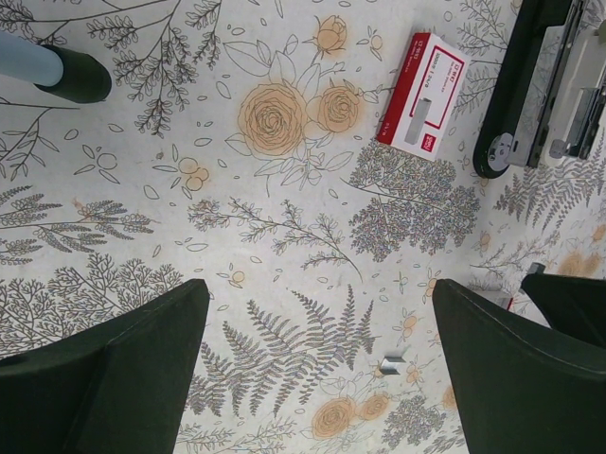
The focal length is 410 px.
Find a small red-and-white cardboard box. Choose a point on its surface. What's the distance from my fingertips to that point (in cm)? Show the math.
Where the fingertips would meet: at (322, 282), depth ≈ 14.9 cm
Small red-and-white cardboard box: at (434, 70), depth ≈ 24.1 cm
Forward = object depth - fingertip depth = 24.1 - 14.9 = 9.2 cm
Right of the fingertips ≈ 6.5 cm
Down from the fingertips ≈ -11.4 cm
Distance = sqrt(forward^2 + right^2 + down^2) = sqrt(9.2^2 + 6.5^2 + (-11.4)^2) = 16.0 cm
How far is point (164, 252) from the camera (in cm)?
21.6
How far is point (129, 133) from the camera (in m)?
0.19
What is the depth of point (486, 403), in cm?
10.1
